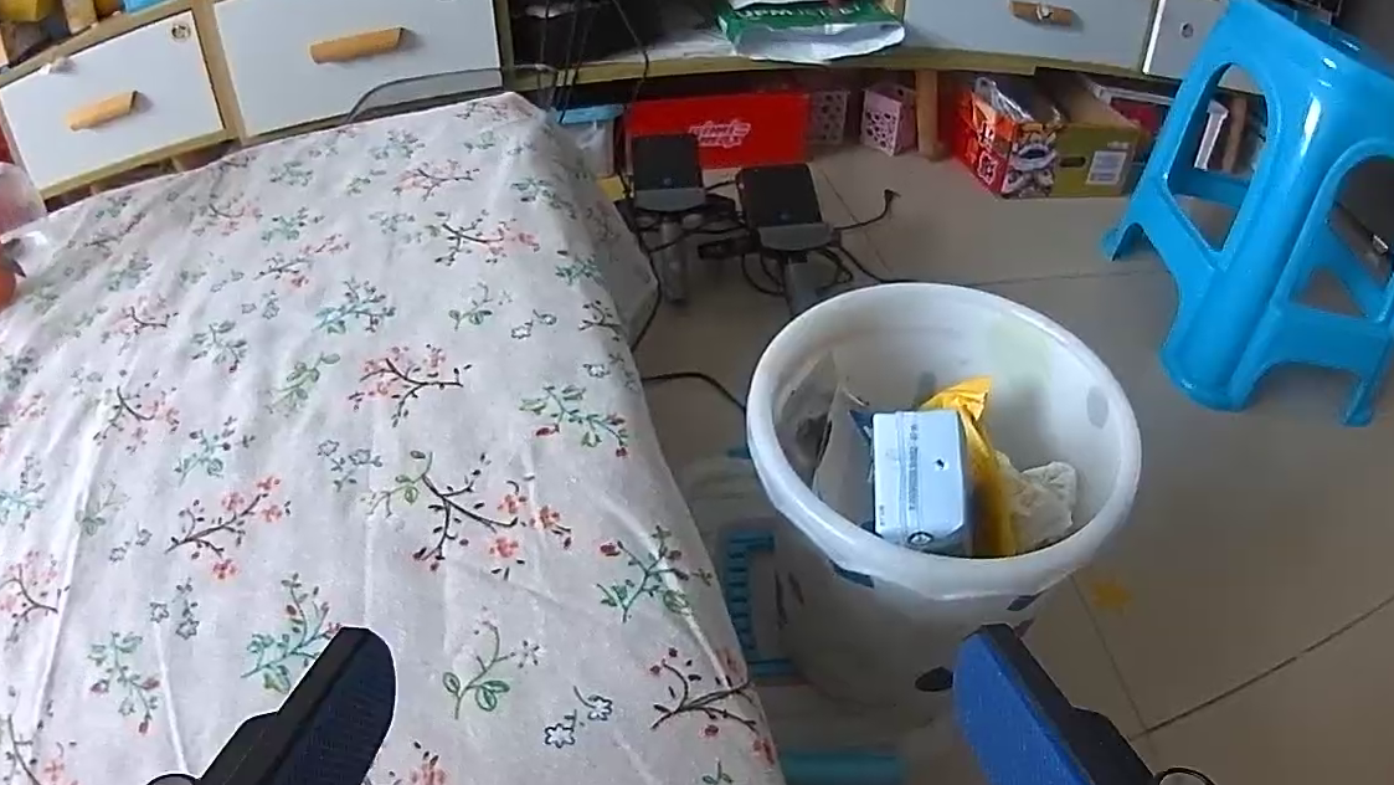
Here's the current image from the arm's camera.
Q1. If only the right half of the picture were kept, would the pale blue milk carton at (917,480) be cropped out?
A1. No.

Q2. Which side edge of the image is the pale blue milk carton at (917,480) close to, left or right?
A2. Right.

